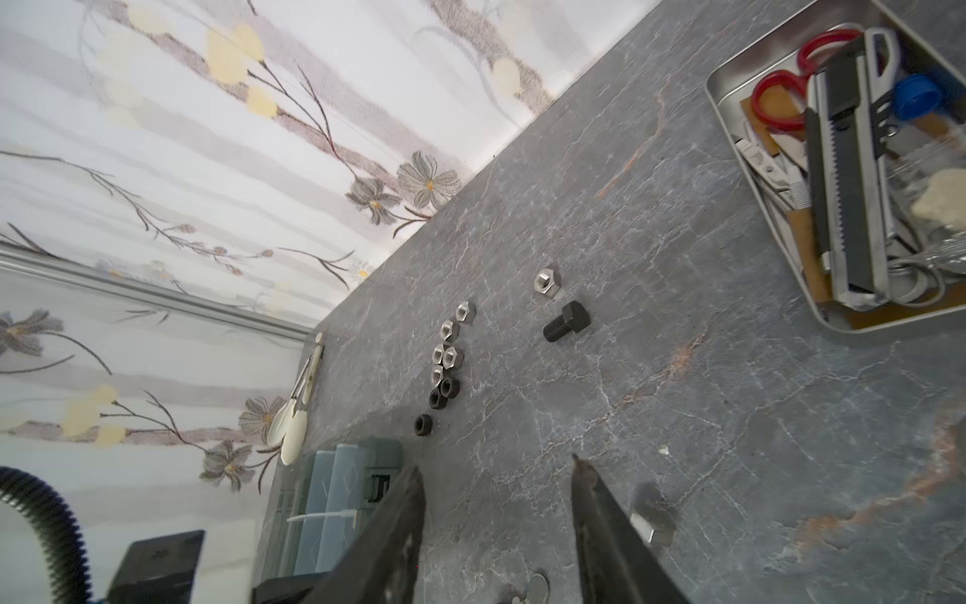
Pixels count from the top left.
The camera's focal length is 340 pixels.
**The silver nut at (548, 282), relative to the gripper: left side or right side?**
Right

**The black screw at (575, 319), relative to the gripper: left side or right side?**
Right

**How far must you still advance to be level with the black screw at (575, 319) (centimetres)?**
18.1 cm

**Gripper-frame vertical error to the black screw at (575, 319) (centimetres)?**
6.1 cm down

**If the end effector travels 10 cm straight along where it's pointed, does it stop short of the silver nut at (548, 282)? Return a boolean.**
True

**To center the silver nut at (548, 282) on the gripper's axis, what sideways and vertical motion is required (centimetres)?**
5.7 cm right / 6.0 cm down

